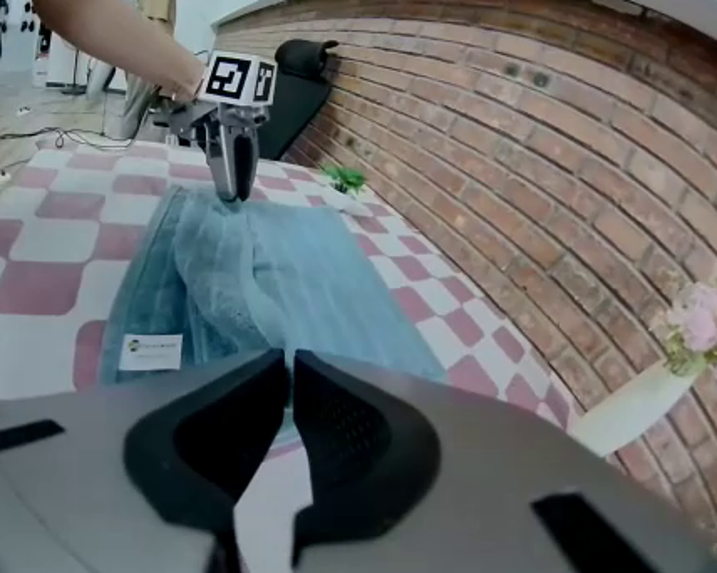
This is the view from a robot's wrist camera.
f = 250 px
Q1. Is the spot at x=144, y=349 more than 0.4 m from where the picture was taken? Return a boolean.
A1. false

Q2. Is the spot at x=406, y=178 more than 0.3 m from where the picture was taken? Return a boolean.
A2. true

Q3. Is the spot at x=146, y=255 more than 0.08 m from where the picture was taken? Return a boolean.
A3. true

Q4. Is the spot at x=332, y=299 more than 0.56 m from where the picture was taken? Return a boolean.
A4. false

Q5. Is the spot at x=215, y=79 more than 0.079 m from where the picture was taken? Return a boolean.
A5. true

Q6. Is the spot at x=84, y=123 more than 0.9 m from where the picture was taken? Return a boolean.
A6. true

